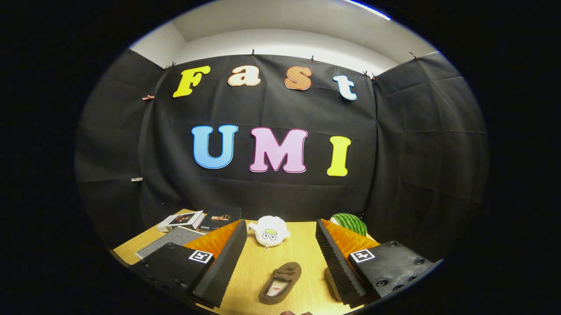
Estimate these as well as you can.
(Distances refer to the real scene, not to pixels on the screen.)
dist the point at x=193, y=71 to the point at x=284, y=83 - 795 mm
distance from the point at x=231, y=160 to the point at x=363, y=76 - 1413 mm
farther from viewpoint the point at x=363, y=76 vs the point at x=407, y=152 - The point at x=363, y=76
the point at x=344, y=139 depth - 957 mm
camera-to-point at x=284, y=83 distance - 883 mm
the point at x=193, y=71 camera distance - 753 mm
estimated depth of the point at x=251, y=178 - 885 mm
